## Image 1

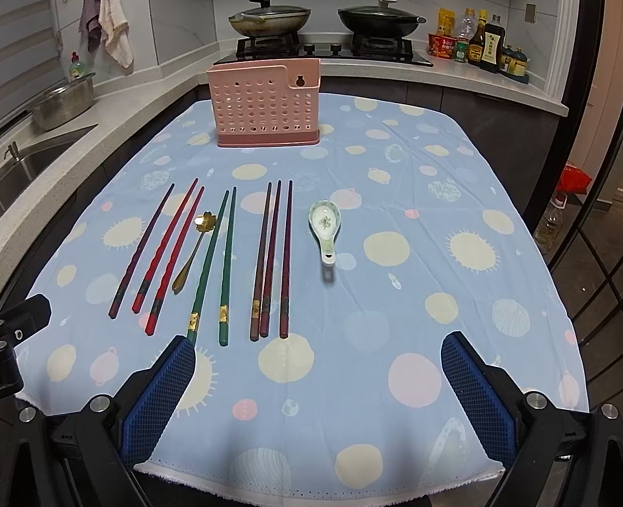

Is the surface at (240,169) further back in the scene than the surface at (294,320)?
yep
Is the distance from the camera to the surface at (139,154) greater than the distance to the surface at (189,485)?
yep
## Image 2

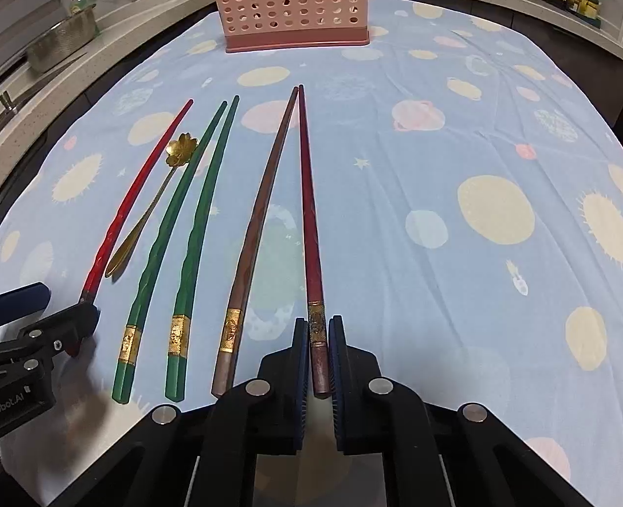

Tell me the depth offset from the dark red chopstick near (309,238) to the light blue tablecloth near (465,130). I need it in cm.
approximately 3.9cm
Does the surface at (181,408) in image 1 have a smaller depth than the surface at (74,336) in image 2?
nope
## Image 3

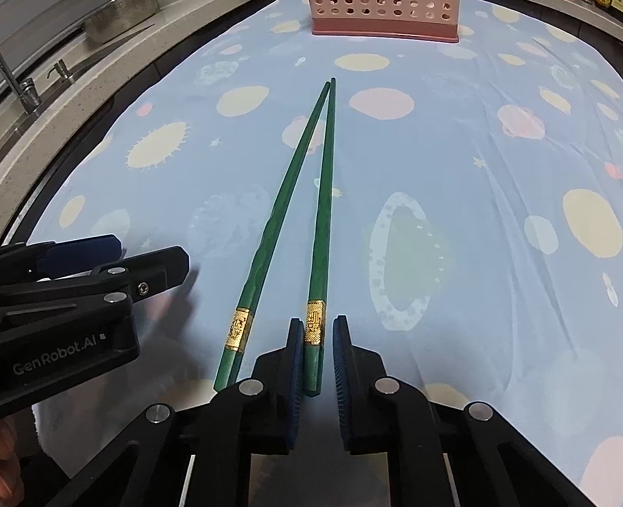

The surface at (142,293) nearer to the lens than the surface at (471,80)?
yep
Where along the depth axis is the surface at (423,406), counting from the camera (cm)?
approximately 6.7cm
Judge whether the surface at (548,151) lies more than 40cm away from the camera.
nope
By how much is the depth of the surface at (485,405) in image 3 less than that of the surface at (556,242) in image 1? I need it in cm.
116.4cm
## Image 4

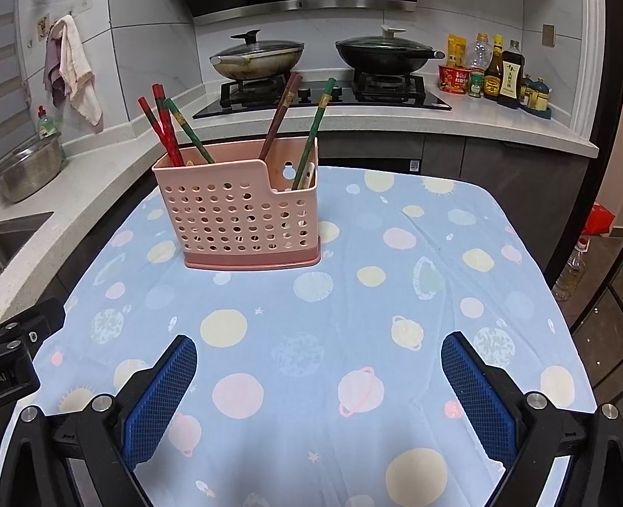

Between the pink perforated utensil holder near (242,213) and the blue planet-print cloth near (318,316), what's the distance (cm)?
approximately 13.9cm
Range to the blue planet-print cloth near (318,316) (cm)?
approximately 31.7cm
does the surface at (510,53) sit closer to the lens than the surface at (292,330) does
nope
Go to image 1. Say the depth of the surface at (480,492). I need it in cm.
approximately 14.5cm
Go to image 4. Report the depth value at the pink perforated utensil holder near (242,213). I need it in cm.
approximately 32.7cm
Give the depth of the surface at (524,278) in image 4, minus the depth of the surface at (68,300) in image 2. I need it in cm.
18.8cm
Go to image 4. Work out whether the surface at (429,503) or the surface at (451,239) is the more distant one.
the surface at (451,239)
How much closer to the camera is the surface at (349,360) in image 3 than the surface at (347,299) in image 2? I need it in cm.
4.0cm
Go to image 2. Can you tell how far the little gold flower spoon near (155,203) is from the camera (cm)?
approximately 17.9cm
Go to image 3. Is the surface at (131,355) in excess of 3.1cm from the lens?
yep
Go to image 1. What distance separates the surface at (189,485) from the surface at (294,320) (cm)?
approximately 16.8cm
